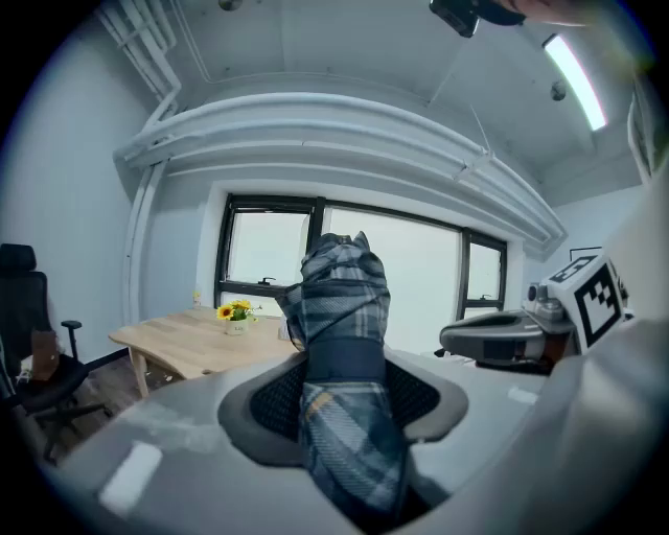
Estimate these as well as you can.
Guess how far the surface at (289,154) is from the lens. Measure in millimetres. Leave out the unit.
1055
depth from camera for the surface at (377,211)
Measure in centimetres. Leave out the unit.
138.6
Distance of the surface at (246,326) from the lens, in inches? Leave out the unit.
28.8
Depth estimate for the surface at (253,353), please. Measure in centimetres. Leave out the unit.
54.1
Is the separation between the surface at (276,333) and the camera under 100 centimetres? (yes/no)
Yes
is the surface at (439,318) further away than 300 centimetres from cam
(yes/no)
No
